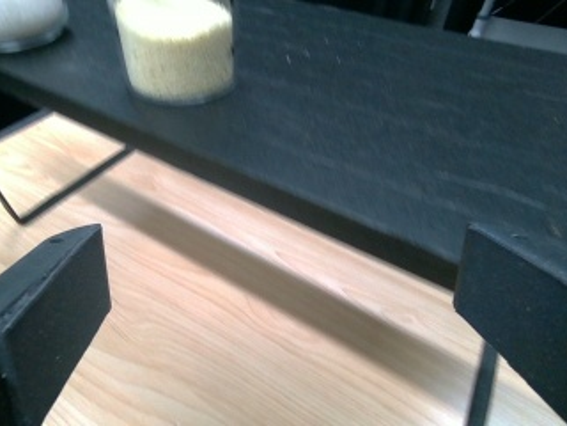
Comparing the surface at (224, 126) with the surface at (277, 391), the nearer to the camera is the surface at (224, 126).
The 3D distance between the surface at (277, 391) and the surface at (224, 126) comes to 20.9 centimetres.
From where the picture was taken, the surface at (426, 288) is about 36.3 centimetres away.
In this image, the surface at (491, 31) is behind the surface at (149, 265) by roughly 143.3 centimetres.
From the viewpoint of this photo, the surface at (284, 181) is 14.4 centimetres away.
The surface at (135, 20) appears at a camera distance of 15.6 centimetres.
